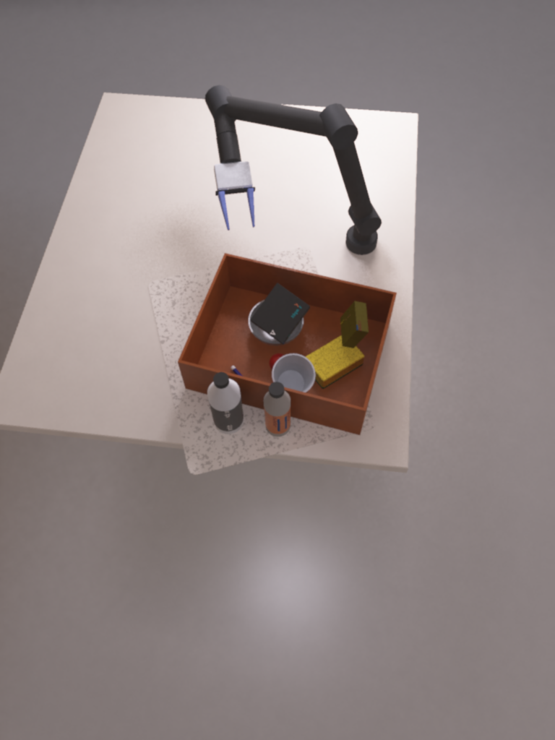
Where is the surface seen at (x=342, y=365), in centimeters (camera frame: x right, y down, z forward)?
(14.4, -1.0, 147.1)

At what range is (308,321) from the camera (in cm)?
157.6

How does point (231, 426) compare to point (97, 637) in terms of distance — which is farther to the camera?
point (97, 637)

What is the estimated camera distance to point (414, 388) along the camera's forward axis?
7.810 feet

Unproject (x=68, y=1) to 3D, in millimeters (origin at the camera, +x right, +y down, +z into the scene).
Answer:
(-1109, -1955, 3547)

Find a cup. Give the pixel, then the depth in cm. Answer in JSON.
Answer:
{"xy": [294, 372], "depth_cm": 148.9}

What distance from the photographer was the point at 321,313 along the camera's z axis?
158.5cm

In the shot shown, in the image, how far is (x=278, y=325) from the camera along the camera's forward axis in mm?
1470

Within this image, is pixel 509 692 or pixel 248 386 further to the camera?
pixel 509 692

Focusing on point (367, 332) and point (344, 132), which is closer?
point (344, 132)

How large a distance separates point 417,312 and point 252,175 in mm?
989

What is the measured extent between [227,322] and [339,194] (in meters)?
0.492

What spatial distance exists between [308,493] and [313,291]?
0.877 m

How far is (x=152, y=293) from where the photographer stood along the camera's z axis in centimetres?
162.7

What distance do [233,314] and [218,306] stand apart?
0.137 ft

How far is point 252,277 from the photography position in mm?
1572

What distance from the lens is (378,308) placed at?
153.0 centimetres

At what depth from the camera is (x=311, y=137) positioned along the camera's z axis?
1883 mm
